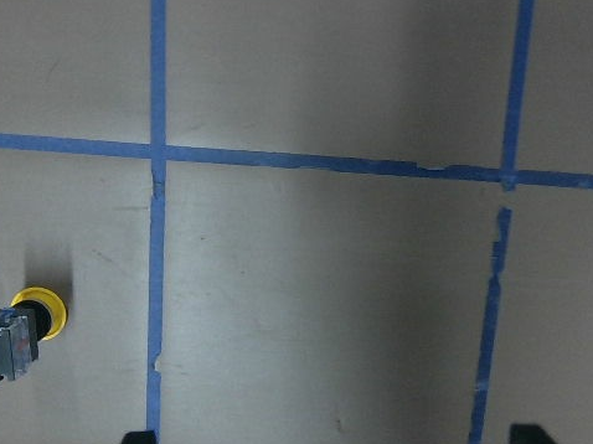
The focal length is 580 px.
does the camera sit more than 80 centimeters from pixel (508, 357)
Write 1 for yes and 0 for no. 0
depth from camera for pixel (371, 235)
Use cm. About 40.7 centimeters.
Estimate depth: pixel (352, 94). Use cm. About 38.9 centimeters.
